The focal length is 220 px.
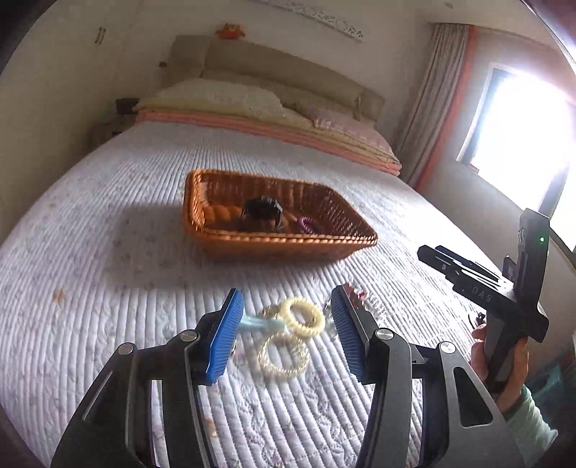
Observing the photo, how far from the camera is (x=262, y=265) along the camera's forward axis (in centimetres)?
29.6

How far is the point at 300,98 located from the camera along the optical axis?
4.815 feet

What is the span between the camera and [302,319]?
245mm

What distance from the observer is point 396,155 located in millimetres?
2017

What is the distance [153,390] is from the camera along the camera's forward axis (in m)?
0.126

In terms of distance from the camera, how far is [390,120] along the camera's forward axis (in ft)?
6.234

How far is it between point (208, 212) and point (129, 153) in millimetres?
384

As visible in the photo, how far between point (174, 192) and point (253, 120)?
0.830 meters

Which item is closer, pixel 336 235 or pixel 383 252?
pixel 336 235

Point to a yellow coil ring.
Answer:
(302,316)

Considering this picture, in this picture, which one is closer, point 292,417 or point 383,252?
point 292,417

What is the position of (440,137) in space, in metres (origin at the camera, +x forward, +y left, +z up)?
(1.553, -1.426, 0.937)

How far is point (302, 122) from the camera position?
3.629 feet

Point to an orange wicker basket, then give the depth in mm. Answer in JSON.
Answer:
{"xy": [273, 242], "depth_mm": 245}

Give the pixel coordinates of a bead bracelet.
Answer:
(284,354)

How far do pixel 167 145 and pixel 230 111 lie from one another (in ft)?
1.714

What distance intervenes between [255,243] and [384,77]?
2.293m

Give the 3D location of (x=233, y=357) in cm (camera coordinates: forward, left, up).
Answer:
(18.4, 5.2, -11.3)

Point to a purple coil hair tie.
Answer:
[309,225]

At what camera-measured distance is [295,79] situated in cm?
138.4

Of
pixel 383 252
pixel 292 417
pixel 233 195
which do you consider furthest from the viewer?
pixel 383 252

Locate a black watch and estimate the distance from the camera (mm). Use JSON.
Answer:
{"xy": [261, 212], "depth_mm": 323}
